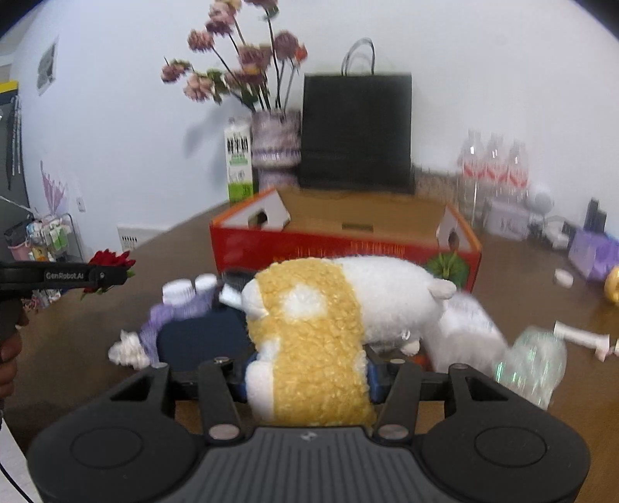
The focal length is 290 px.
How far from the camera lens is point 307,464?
47 mm

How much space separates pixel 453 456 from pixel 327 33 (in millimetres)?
861

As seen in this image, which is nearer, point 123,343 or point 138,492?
point 138,492

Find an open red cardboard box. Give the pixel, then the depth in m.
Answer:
[348,240], 0.298 m

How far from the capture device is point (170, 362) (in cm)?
18.3

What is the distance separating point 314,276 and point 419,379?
2.70 inches

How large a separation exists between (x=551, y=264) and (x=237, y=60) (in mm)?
966

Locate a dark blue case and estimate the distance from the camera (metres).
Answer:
(201,341), 0.204 metres

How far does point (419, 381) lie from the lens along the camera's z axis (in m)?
0.08

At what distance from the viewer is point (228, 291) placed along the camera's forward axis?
28.2cm

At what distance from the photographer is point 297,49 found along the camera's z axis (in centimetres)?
47.0

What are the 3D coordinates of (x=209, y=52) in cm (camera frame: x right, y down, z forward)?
(-32.5, -72.8, 66.7)

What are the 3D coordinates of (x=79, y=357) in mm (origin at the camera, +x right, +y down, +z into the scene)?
(-249, 84, 228)

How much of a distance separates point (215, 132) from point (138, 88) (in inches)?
18.22

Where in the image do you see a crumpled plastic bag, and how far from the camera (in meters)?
[533,367], 0.154 meters

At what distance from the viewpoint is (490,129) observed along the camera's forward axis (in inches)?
21.47

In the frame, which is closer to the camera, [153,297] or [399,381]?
[399,381]

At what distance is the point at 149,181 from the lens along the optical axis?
97.9 centimetres

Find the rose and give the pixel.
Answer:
(110,258)

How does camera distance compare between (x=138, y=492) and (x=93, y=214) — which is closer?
(x=138, y=492)

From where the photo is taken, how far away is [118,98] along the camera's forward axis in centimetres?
83.8
